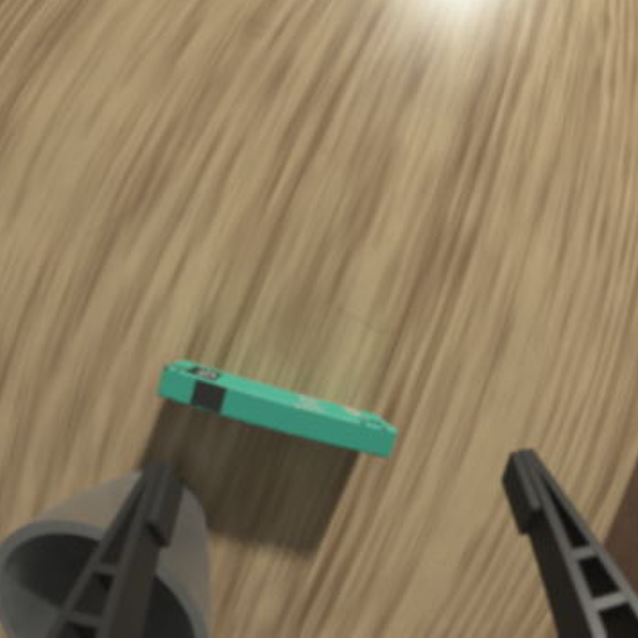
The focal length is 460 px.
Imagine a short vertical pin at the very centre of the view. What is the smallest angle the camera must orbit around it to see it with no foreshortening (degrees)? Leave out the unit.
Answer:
83
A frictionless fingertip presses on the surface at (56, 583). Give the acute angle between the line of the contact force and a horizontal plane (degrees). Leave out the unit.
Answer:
7
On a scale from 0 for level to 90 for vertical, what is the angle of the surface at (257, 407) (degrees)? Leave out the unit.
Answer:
1
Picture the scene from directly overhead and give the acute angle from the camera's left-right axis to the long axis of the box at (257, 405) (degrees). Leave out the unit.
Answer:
16
